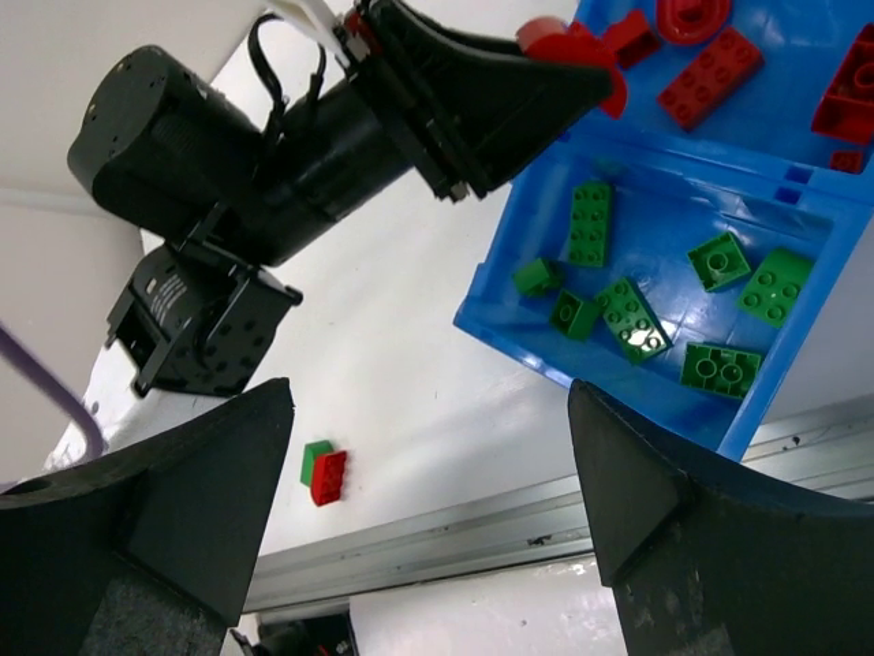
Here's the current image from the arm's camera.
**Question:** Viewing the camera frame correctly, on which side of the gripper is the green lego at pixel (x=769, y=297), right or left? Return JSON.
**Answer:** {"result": "right"}

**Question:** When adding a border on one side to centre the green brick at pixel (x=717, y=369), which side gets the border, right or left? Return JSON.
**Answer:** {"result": "right"}

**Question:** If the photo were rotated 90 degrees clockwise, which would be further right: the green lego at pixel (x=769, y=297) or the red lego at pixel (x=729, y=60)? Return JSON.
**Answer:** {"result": "the red lego"}

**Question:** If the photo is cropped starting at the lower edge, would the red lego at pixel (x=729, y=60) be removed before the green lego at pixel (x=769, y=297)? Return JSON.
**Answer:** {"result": "no"}

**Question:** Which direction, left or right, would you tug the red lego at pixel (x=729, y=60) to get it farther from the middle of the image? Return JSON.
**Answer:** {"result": "right"}

